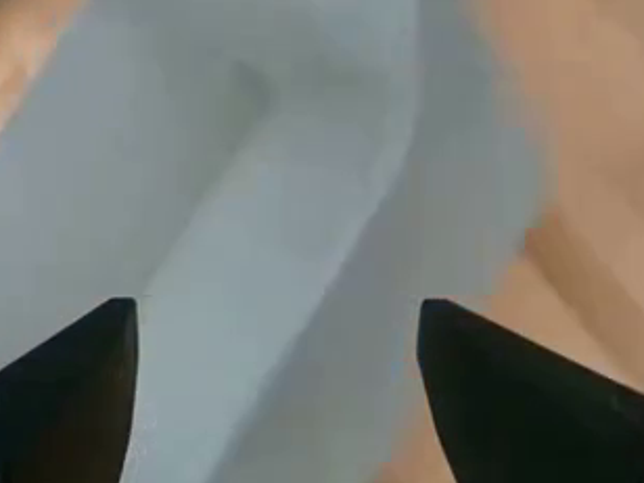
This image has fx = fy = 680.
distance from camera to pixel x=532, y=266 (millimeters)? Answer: Roughly 316 millimeters from the viewpoint.
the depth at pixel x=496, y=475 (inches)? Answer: Its depth is about 3.6 inches.
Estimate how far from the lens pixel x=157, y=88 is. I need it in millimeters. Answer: Roughly 257 millimeters.
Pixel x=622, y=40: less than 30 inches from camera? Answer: yes
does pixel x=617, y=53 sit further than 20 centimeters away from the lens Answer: yes
